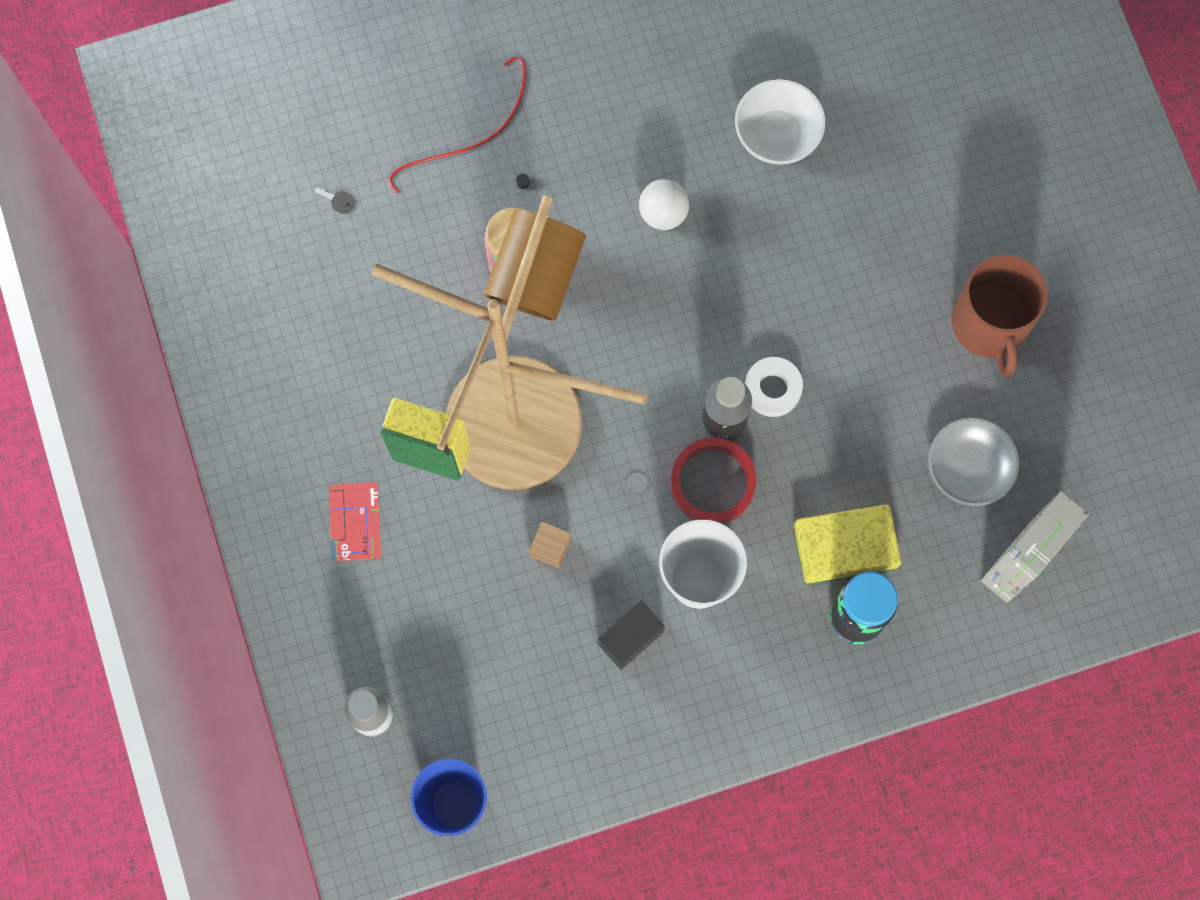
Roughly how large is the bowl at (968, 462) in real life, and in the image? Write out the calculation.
Physical size ≈ 9.8 cm
Opposite edges: (928, 462), (1018, 462)
Size in pixels = 1018 - 928 = 90 px
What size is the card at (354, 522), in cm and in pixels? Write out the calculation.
Physical size ≈ 8.4 cm
Opposite edges: (352, 484), (356, 559)
Size in pixels = √((356 - 352)² + (559 - 484)²) = 75 px
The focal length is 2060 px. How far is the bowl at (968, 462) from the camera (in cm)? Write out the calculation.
Distance from the camera = focal length · physical size / size in pixels = 2060 · 9.8 / 90 = 224.3 cm
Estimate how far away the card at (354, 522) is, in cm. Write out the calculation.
Distance from the camera = focal length · physical size / size in pixels = 2060 · 8.4 / 75 = 230.7 cm
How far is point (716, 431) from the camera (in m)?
2.25
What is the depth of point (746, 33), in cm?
240.9
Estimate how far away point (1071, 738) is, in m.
2.87
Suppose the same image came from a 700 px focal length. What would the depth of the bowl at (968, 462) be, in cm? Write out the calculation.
Distance from the camera = focal length · physical size / size in pixels = 700 · 9.8 / 90 = 76.2 cm
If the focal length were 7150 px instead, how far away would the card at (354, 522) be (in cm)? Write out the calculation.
Distance from the camera = focal length · physical size / size in pixels = 7150 · 8.4 / 75 = 800.8 cm
